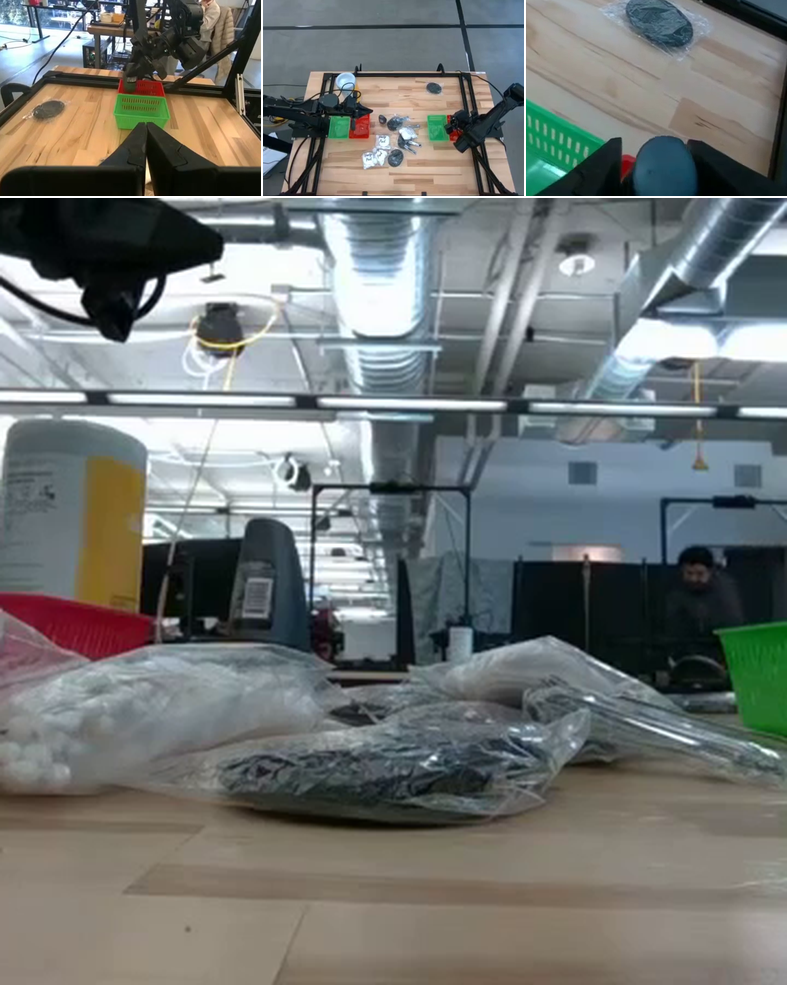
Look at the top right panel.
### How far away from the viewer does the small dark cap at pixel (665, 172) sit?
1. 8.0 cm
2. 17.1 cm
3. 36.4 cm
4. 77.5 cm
1

